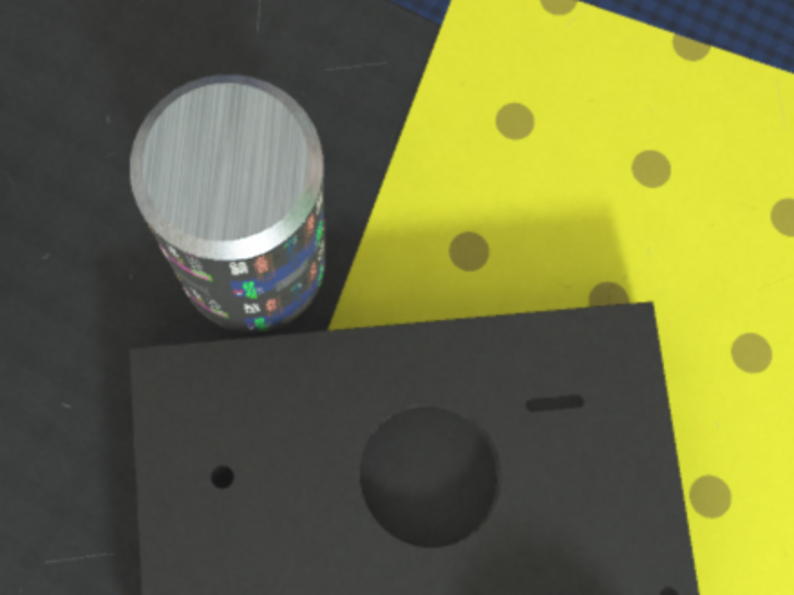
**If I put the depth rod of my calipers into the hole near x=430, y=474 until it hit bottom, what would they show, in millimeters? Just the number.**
12

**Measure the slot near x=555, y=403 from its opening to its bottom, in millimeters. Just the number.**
3

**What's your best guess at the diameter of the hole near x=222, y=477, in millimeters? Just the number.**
8

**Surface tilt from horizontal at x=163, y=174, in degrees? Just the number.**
0

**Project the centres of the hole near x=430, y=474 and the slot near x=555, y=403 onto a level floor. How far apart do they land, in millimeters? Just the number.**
49

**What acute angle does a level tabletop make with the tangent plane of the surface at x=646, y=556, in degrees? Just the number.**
0

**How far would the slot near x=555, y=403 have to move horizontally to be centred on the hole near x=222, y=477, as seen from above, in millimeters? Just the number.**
116

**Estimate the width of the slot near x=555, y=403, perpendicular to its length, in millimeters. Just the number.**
5

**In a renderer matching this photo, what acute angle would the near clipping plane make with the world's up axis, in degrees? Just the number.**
79

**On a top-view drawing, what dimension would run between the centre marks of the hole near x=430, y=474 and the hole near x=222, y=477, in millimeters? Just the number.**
70

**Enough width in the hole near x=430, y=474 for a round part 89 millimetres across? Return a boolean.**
false

